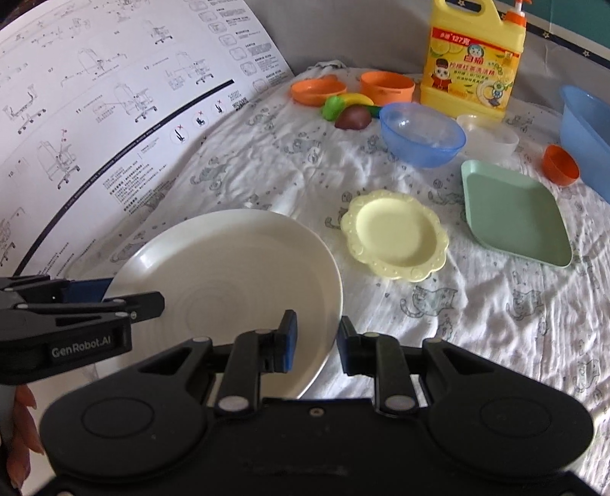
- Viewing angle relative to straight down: 37°
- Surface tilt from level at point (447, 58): 87°
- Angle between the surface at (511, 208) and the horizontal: 1°
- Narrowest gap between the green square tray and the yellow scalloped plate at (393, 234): 0.039m
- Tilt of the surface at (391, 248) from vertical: 82°
